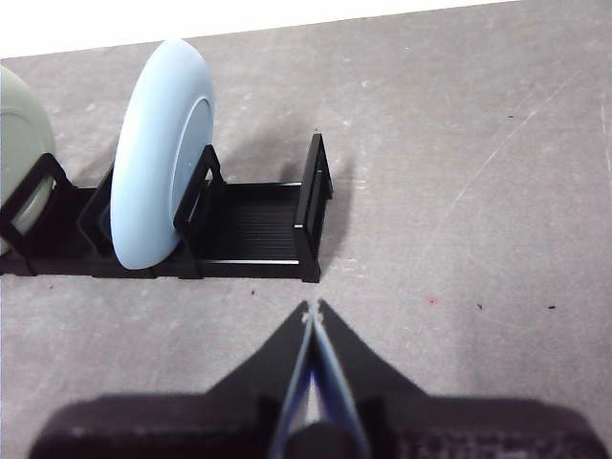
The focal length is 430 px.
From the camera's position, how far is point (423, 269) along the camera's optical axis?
379mm

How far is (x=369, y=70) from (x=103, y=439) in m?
0.609

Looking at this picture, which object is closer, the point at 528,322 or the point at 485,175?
the point at 528,322

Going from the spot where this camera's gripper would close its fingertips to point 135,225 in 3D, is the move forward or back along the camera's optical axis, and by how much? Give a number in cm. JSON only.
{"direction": "forward", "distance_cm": 17.8}

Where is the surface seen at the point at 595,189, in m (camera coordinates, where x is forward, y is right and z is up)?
(0.402, 0.261, 0.036)

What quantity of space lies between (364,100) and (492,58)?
178 millimetres

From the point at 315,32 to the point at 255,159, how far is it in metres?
0.306

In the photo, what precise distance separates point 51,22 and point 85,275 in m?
0.598

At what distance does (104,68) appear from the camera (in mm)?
738

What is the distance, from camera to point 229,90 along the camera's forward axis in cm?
62.8

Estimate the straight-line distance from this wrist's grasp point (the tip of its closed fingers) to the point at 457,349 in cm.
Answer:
23.3

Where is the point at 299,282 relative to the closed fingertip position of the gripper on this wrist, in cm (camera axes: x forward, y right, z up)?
(25.9, -1.2, -2.4)

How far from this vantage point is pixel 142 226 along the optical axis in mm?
317

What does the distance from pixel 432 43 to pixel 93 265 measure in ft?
1.715

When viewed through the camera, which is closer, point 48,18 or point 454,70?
point 454,70

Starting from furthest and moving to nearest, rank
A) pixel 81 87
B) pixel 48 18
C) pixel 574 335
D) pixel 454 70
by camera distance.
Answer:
1. pixel 48 18
2. pixel 81 87
3. pixel 454 70
4. pixel 574 335

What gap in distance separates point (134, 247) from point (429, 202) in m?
0.273

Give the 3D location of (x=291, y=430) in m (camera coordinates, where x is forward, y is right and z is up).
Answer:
(0.091, -0.005, -0.043)

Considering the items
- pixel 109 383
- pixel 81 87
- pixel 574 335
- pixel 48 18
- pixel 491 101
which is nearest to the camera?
pixel 574 335

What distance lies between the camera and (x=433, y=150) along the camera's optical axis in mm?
473

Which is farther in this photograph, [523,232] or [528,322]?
[523,232]

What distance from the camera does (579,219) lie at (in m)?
0.384

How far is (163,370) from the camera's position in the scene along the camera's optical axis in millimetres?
358

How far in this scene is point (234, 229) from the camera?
17.40 inches

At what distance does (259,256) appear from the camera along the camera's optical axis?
413 millimetres

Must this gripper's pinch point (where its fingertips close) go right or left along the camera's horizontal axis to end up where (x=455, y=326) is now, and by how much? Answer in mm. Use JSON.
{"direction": "right", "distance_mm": 112}

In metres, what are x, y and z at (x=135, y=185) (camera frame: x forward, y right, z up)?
(0.293, -0.121, 0.029)
